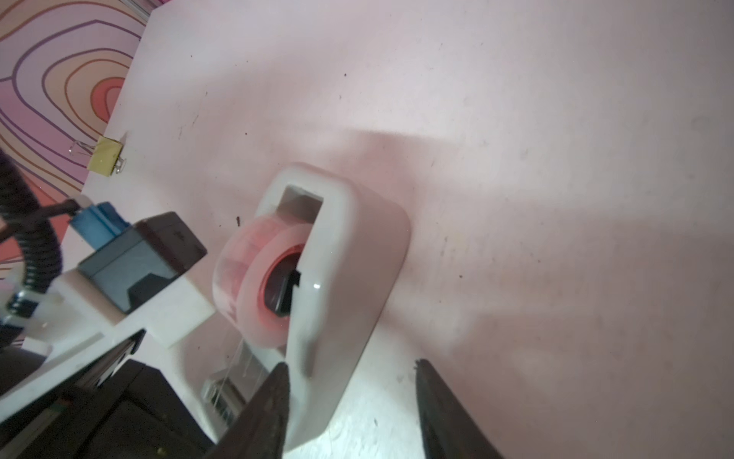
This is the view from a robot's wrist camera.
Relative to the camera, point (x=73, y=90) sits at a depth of 465 millimeters.
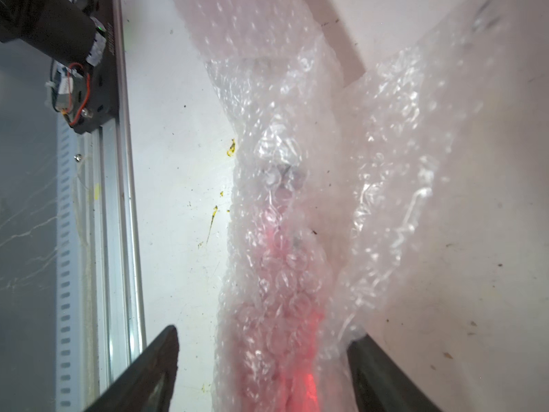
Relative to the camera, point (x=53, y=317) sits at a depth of 251 millimeters.
